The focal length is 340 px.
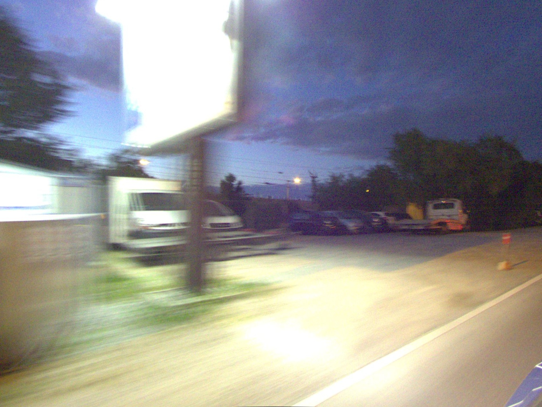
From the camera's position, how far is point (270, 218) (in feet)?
71.5

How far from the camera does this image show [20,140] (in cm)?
1221

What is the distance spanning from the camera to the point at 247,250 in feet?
37.6

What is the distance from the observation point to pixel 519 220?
29.5 m

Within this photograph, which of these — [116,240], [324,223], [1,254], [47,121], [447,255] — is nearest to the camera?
[1,254]

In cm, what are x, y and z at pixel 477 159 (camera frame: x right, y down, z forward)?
(1456, -296, 2350)

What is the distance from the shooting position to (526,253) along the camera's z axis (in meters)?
10.7

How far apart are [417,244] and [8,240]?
44.8 ft

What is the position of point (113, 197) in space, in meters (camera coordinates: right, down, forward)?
(-5.44, -0.21, 11.74)

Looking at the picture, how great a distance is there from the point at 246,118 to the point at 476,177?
2561 cm

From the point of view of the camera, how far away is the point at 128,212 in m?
11.3

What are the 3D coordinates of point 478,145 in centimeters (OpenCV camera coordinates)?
(1486, -401, 2376)

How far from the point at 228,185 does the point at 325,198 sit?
2103 cm

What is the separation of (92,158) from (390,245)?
46.4 feet

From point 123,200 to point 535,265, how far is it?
12.6m

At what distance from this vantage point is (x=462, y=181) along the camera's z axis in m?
24.7

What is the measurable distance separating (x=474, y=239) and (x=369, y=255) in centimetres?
838

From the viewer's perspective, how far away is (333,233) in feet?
66.5

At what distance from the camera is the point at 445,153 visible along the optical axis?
23120 millimetres

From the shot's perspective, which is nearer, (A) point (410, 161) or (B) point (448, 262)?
(B) point (448, 262)

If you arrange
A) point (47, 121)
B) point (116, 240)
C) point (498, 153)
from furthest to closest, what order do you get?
point (498, 153) > point (47, 121) > point (116, 240)

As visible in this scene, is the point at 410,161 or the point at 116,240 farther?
the point at 410,161

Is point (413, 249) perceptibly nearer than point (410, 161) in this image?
Yes
